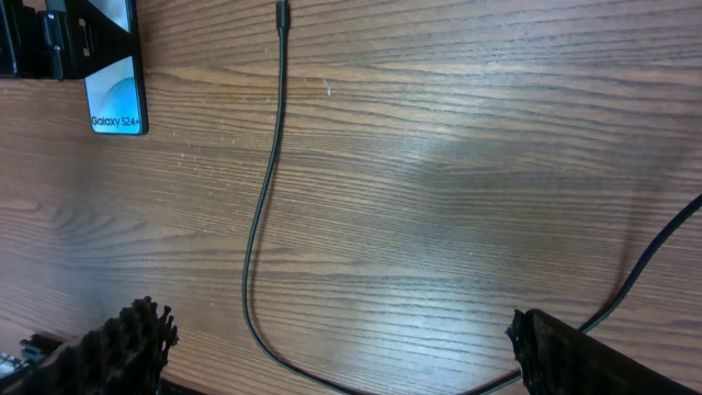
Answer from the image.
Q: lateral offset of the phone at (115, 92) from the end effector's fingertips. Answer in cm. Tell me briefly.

The side-to-side move that centers the gripper on the phone at (115, 92) is 23.7 cm left.

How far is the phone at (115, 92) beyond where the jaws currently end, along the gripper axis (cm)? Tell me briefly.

Along the tool axis, the phone at (115, 92) sits beyond the tool tip by 29.5 cm.

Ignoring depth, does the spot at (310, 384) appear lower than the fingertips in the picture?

Yes.

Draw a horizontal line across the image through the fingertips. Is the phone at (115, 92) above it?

Yes.

